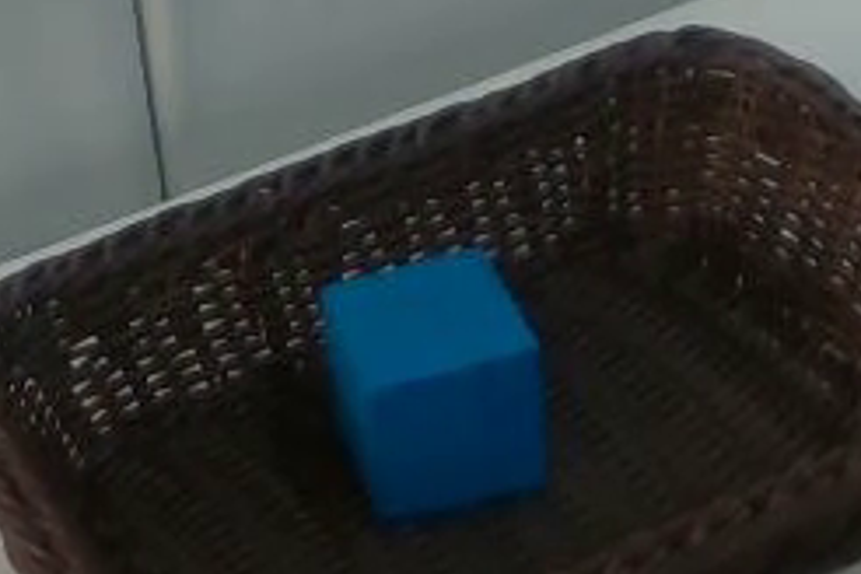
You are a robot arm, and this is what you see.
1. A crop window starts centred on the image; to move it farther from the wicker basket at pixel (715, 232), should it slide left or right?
left
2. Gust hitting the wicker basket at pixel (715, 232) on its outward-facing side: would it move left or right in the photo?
left
